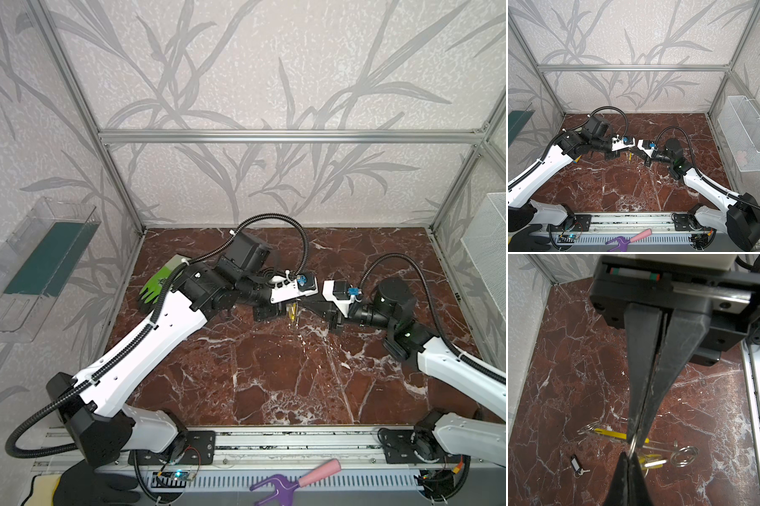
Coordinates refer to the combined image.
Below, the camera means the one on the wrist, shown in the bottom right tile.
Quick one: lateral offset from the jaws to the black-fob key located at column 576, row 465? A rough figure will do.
In the left-right direction, the black-fob key located at column 576, row 465 is displaced from the claw by 6 in to the left.

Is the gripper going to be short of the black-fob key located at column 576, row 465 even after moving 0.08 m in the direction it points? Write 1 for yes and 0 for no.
1

